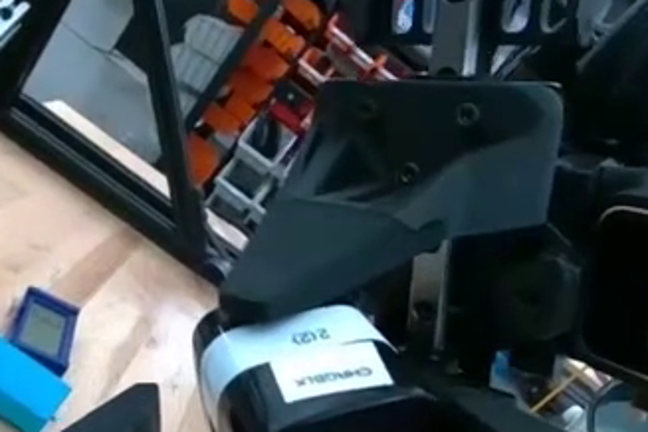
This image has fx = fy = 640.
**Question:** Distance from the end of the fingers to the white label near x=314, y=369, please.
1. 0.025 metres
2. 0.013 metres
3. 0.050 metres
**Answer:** 2

